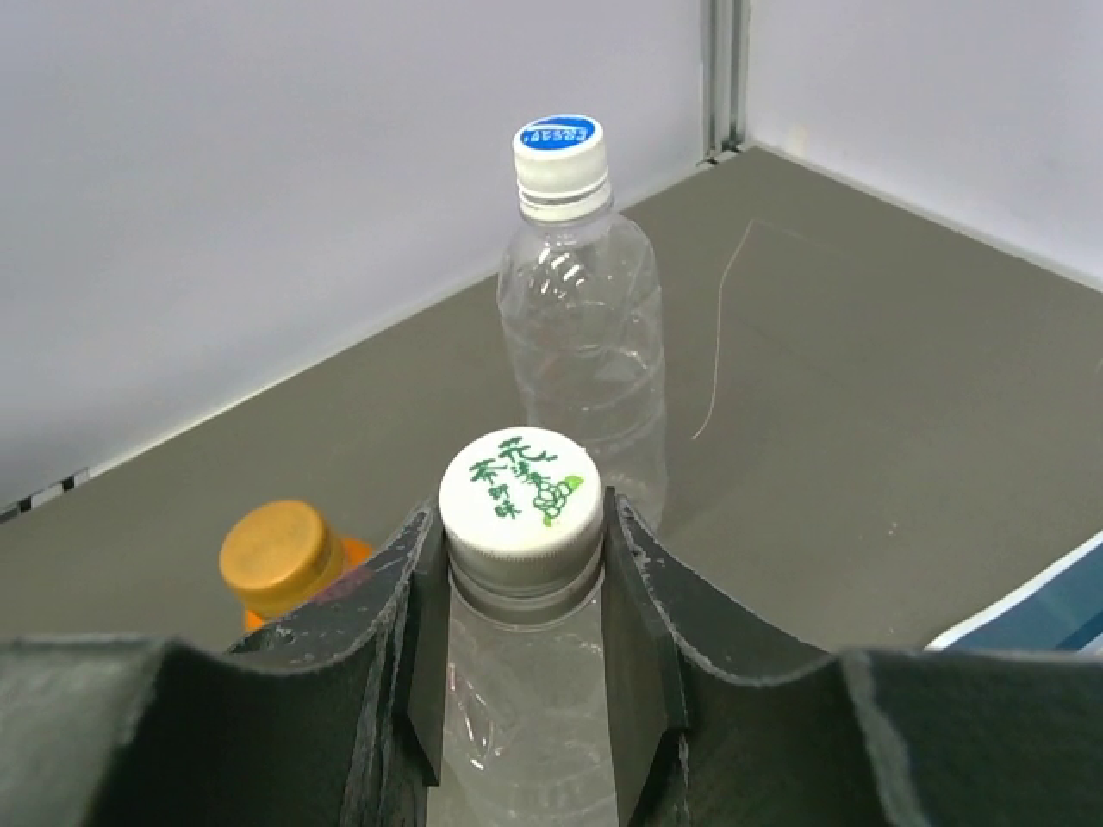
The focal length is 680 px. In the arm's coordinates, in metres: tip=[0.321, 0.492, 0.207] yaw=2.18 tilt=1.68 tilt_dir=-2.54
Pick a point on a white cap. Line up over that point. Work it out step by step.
White cap: at (523, 486)
Going straight down, the gripper lands at: (534, 510)
Gap right in the picture ≈ 0.001 m
Gap up in the picture ≈ -0.016 m (as if seen from straight overhead; perspective puts the point's pixel above the landing spot)
Picture right, in the arm's axes = (cos(yaw), sin(yaw)) = (cos(2.18), sin(2.18)) = (-0.572, 0.820)
Picture up, in the arm's axes = (-sin(yaw), cos(yaw)) = (-0.820, -0.572)
Move = gap right × picture right + gap up × picture up = 0.001 × (-0.572, 0.820) + (-0.016) × (-0.820, -0.572) = (0.013, 0.010) m
New position = tip + move = (0.321, 0.492) + (0.013, 0.010) = (0.334, 0.502) m
Distance to move = √(0.013² + 0.010²) = 0.016 m
Already lined up (within 0.02 m)? 0.016 < 0.02, so yes
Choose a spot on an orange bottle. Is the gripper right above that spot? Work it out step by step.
Orange bottle: at (281, 555)
Going straight down, the gripper lands at: (534, 510)
Gap right in the picture ≈ -0.103 m
Gap up in the picture ≈ 0.045 m (as if seen from straight overhead; perspective puts the point's pixel below the landing spot)
Picture right, in the arm's axes = (cos(yaw), sin(yaw)) = (cos(2.18), sin(2.18)) = (-0.572, 0.820)
Picture up, in the arm's axes = (-sin(yaw), cos(yaw)) = (-0.820, -0.572)
Move = gap right × picture right + gap up × picture up = -0.103 × (-0.572, 0.820) + 0.045 × (-0.820, -0.572) = (0.022, -0.110) m
New position = tip + move = (0.321, 0.492) + (0.022, -0.110) = (0.343, 0.382) m
Distance to move = √(0.022² + (-0.110)²) = 0.112 m
Lined up (within 0.02 m)? 0.112 ≥ 0.02, so no
